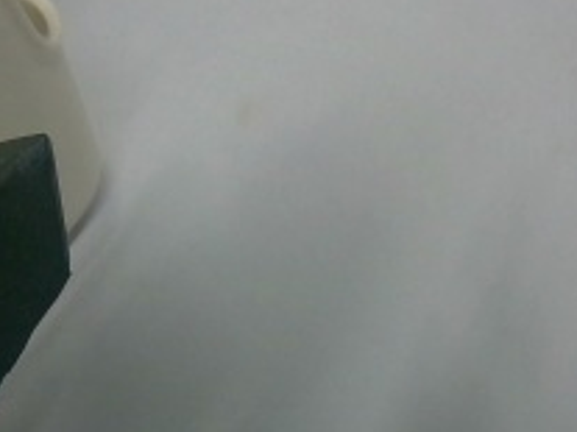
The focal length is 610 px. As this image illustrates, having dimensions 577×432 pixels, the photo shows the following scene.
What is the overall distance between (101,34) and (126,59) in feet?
0.054

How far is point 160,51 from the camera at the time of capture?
191 millimetres

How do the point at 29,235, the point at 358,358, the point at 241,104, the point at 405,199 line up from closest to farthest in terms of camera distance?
the point at 29,235 < the point at 358,358 < the point at 405,199 < the point at 241,104

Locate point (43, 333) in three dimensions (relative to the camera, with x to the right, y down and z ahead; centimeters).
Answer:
(-5.7, 2.7, 14.2)

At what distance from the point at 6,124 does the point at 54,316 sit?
0.050 metres

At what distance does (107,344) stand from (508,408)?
0.290 ft

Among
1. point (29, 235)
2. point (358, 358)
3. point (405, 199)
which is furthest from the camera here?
point (405, 199)

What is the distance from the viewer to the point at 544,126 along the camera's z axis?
165 millimetres

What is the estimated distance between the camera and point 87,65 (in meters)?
0.190

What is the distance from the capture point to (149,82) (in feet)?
0.603

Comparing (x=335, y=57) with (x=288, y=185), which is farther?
(x=335, y=57)

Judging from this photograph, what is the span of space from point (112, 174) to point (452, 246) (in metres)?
0.092

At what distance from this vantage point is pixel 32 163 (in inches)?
3.28

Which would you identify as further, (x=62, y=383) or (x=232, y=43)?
(x=232, y=43)

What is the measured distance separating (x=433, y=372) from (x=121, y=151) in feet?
0.332

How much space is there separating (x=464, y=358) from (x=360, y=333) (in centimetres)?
2.3

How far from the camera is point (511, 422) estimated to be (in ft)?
0.408

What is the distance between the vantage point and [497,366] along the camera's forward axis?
13.0cm

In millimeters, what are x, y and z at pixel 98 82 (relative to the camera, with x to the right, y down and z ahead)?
(-58, -41, 185)

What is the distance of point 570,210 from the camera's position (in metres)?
0.150

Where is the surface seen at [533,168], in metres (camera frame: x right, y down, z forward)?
(0.064, -0.013, 0.157)

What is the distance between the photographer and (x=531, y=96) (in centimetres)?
17.1

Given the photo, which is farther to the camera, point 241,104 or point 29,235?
point 241,104
